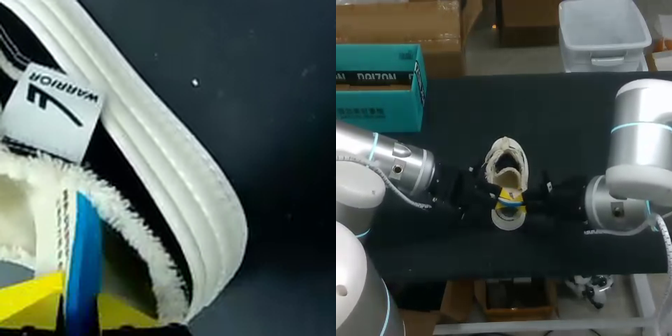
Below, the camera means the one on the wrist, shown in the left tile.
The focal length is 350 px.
For this image, determine the depth of the surface at (260,150). A rough figure will do. Say it as you would aloud.
thirteen centimetres
Okay, the surface at (7,241) versus the shoe seen at (66,119): which one's closer to the camera?
the shoe seen at (66,119)
How far from the camera would you say the surface at (183,93) is? A rough figure will do. Say it as you would aloud.
fourteen centimetres
